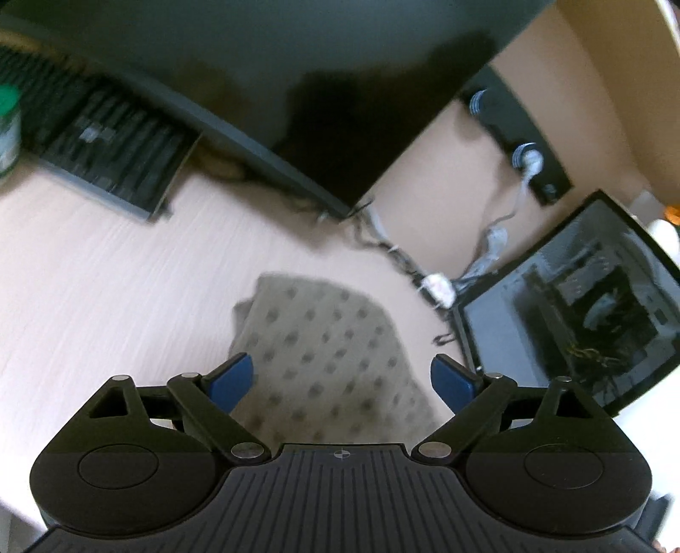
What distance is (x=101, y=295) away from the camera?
204mm

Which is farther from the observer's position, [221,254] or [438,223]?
[438,223]

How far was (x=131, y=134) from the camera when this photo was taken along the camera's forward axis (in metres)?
0.253

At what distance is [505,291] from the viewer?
56.1 cm

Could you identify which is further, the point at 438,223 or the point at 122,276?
the point at 438,223

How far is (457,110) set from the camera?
44.7 centimetres

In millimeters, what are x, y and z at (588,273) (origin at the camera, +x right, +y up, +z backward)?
(413, 17, -422)

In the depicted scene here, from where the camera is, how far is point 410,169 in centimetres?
52.0

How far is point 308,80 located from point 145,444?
298mm

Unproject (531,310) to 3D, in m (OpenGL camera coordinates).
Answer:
(0.331, -0.049, -0.496)

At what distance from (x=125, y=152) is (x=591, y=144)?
760 millimetres

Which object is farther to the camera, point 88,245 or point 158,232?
point 158,232

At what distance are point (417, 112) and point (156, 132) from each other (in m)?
0.279

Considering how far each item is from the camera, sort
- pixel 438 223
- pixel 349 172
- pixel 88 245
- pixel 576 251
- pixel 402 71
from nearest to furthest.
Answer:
pixel 88 245 → pixel 402 71 → pixel 349 172 → pixel 576 251 → pixel 438 223

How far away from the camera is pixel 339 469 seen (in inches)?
2.21

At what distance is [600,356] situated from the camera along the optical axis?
35.0 centimetres

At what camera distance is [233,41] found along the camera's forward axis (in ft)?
0.705

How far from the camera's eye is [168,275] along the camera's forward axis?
0.872ft

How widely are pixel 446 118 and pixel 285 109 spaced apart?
0.313 metres

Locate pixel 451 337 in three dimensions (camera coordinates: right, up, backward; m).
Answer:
(0.207, -0.106, -0.594)

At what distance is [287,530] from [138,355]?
0.225 meters

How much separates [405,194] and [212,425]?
0.541 m

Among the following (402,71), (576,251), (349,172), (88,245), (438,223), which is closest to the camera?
(88,245)
